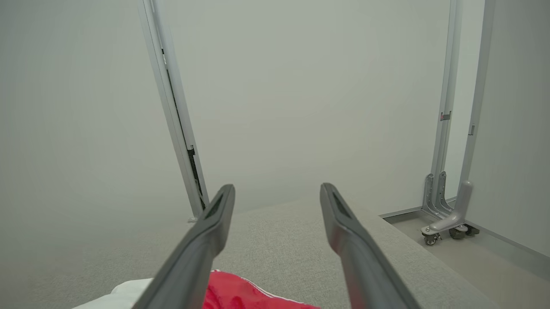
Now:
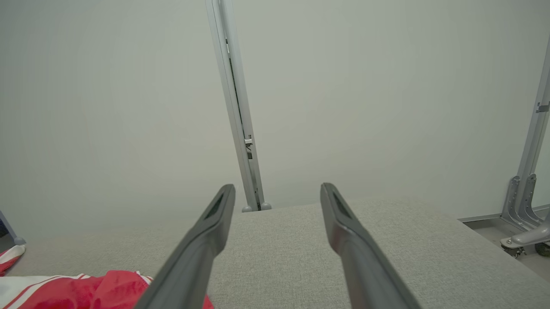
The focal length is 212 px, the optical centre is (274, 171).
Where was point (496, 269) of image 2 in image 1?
[396, 252]
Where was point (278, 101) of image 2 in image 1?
[219, 110]
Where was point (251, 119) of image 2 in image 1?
[192, 127]
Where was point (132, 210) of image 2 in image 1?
[59, 229]
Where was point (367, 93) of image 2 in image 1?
[302, 104]
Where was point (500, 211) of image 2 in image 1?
[420, 204]
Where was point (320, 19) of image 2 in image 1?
[256, 34]
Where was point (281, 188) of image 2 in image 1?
hidden
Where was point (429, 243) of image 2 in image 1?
hidden
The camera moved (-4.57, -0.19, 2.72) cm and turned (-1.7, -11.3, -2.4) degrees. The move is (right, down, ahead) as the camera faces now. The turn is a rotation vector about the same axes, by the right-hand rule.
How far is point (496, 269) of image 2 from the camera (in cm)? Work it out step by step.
Same point in image 1: (396, 252)
Lens distortion: too large to triangulate
Depth by eye ≈ 26.8 cm
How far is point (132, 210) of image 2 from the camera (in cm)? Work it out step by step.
Same point in image 1: (59, 229)
Lens distortion: too large to triangulate
Depth by eye ≈ 79.2 cm
